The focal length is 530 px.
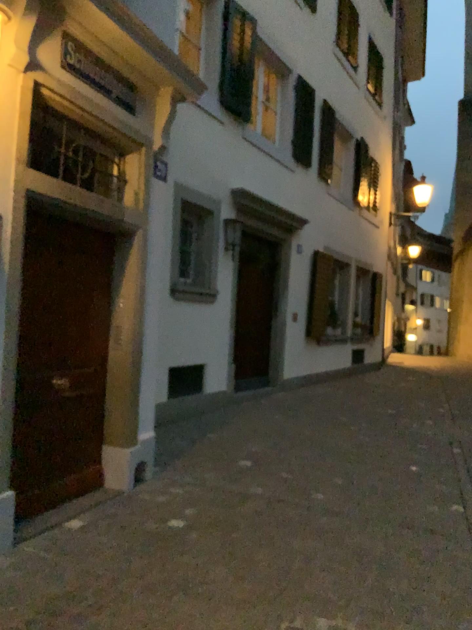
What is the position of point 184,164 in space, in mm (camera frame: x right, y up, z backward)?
(-471, 1331, -4918)

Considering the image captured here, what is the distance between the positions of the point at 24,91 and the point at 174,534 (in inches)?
100

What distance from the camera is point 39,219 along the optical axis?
3.03m

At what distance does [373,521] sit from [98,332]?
7.44ft

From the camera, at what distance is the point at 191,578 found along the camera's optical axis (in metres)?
2.60

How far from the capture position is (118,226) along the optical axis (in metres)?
3.71

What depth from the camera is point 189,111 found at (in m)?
4.66

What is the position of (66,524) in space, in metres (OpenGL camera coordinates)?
(-0.99, -1.27, -3.11)

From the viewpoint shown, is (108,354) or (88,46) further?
(108,354)

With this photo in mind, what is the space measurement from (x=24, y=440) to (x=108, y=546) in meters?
0.75

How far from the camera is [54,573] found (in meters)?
2.56

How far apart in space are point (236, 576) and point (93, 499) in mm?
1297

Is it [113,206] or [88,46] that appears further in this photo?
[113,206]

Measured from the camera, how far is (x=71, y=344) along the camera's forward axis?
11.3ft

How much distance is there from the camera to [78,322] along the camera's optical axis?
353cm

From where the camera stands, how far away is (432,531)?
3.39m

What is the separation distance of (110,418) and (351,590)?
1965mm

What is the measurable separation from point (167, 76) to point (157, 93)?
0.16 m

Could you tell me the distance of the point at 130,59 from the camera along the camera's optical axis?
3418 millimetres

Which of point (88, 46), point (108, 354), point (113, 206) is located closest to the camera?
point (88, 46)

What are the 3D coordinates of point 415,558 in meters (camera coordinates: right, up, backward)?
(1.02, -1.42, -3.00)

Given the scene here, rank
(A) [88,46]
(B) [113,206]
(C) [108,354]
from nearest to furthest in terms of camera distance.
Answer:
(A) [88,46] → (B) [113,206] → (C) [108,354]
